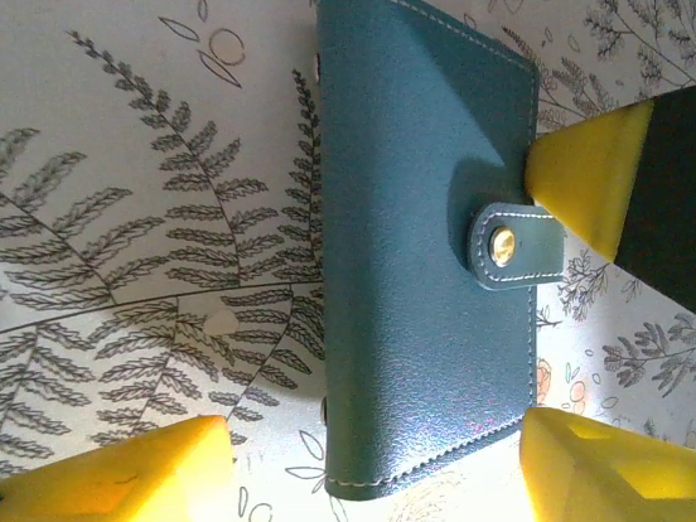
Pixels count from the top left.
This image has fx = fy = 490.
Prompt: Please tell me the depth of the spot at (213, 502) as seen from the camera. Roughly is fine. Tell me briefly.
Response: Looks like 3 inches.

Prompt: which is deeper the spot at (489, 80) or the spot at (187, 441)
Tell me briefly.
Response: The spot at (489, 80) is the more distant one.

Prompt: What is the Euclidean distance between the spot at (92, 163) and the spot at (187, 441)? Roughly is fine. Tell me briefly.
Response: They're about 2 inches apart.

Prompt: How far is it from the spot at (213, 502) over to the spot at (358, 141)? Roughly is fine. Tell me briefly.
Response: Estimated: 3 inches.

Prompt: Could you estimate how far the spot at (358, 141) is from the camera? Roughly is fine. Tell me briefly.
Response: The spot at (358, 141) sits about 4 inches away.

Prompt: Estimate the distance that separates the spot at (489, 80) and the spot at (441, 279). Roughly is fine. Tell me briefly.
Response: Looks like 2 inches.

Prompt: How far is the spot at (92, 163) from me, looking through this camera? Roughly is fine. Tell me briefly.
Response: Its depth is about 4 inches.

